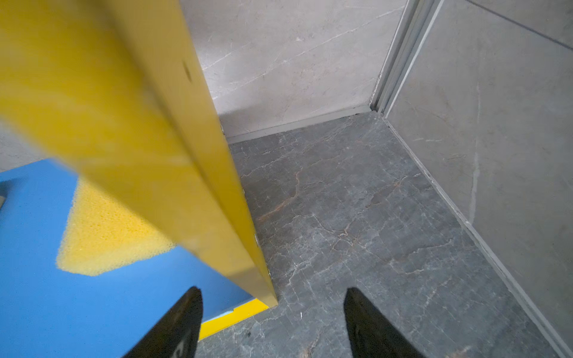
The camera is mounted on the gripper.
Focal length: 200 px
The yellow sponge at pixel (x=105, y=229) appears at a camera distance of 13.7 cm.
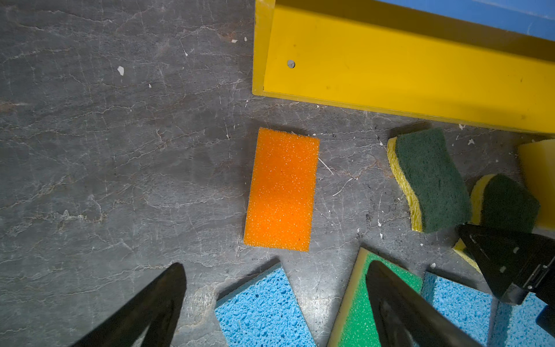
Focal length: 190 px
The orange sponge appears at a camera distance of 20.4 cm.
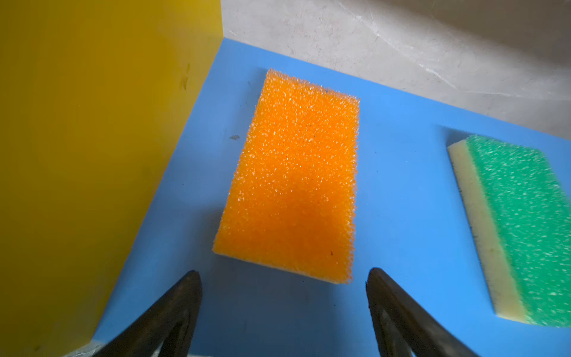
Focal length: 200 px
The orange sponge appears at a camera distance of 11.2 cm.
